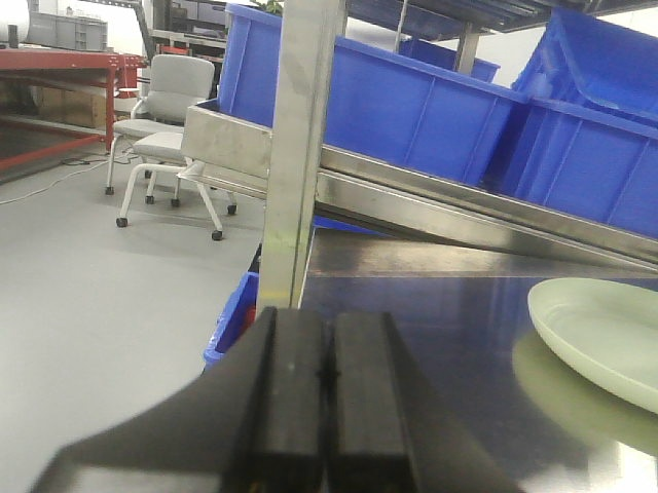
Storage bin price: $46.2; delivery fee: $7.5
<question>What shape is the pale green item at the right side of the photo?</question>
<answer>It has a rounded, curved shape, like a plate or shallow bowl.</answer>
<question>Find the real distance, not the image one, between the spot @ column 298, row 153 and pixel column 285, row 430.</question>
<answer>about 57.0 cm</answer>
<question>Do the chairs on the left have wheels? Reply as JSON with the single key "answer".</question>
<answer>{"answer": "yes"}</answer>
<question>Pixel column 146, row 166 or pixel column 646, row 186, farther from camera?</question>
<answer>pixel column 146, row 166</answer>
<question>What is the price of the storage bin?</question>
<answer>$46.2</answer>
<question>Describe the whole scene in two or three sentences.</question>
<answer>A dark gripper reaches in from the bottom of the view toward a shiny metal work surface with a pale green rounded dish on it. Behind a metal post, large blue bins sit on a raised metal shelf. On the left, light-coloured chairs on casters stand on a grey floor near a red-framed table or rack.</answer>
